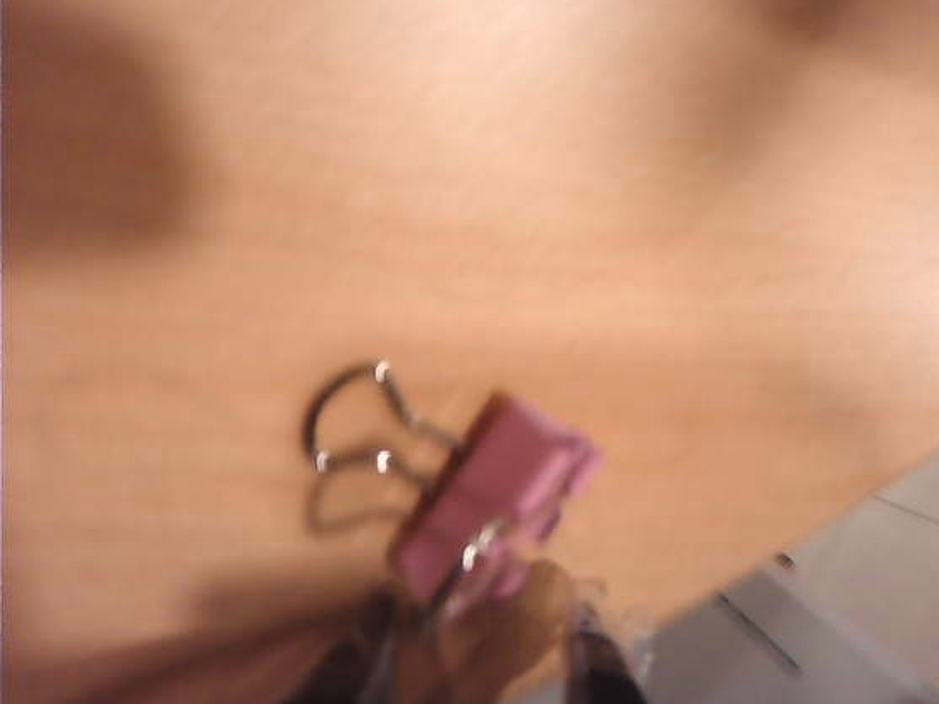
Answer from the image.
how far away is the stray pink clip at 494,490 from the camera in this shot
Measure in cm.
10.0
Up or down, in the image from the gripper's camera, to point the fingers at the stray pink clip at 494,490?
up
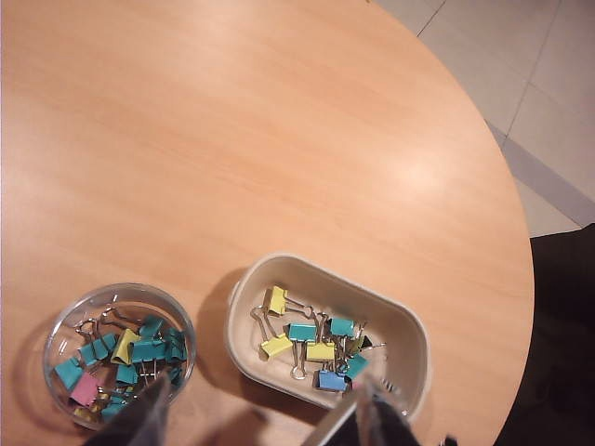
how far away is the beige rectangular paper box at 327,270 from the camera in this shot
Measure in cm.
38.7
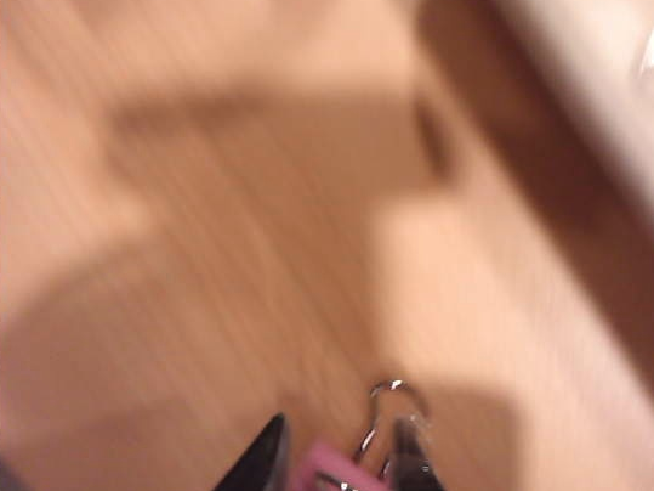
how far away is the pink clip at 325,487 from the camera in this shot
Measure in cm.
12.4
